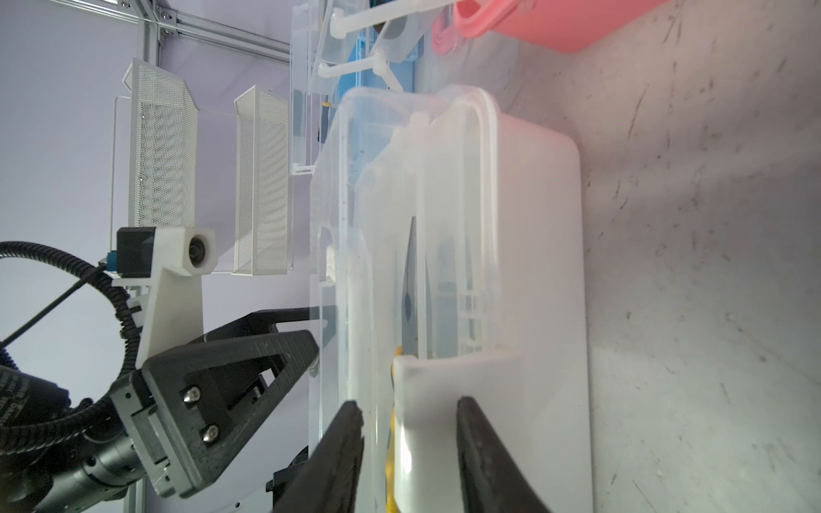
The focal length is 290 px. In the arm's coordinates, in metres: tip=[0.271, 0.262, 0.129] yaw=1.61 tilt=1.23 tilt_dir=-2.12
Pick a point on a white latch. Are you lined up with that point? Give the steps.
White latch: pixel (444, 391)
Spot straight below the gripper: (407, 416)
Offset right in the picture ≈ 0.009 m
Offset up in the picture ≈ 0.009 m
Picture right, in the arm's axes = (cos(yaw), sin(yaw)) = (cos(1.61), sin(1.61)) = (-0.039, 0.999)
Picture up, in the arm's axes = (-sin(yaw), cos(yaw)) = (-0.999, -0.039)
Move = offset right × picture right + offset up × picture up = 0.009 × (-0.039, 0.999) + 0.009 × (-0.999, -0.039) = (-0.009, 0.009) m
Goal = tip + move = (0.271, 0.262) + (-0.009, 0.009) = (0.262, 0.271) m
Length of the move = √((-0.009)² + 0.009²) = 0.013 m
Lined up (within 0.02 m)? 0.013 < 0.02, so yes
